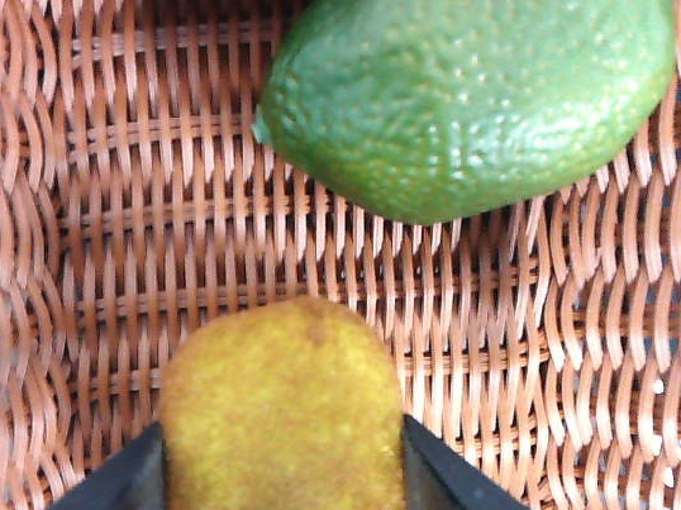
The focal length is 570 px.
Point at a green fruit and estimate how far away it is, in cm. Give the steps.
Location: (466, 94)
Opposite edges: (257, 108), (653, 108)
Apparent span = 653 - 257 = 396 px
True span ~ 7.7 cm
Depth = focal length * true span / apparent span = 570 * 7.7 / 396 = 11.1 cm
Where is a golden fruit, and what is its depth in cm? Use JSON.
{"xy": [281, 447], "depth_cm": 11.2}
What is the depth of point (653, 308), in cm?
14.0
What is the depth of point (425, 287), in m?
0.156
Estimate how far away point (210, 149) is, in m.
0.151
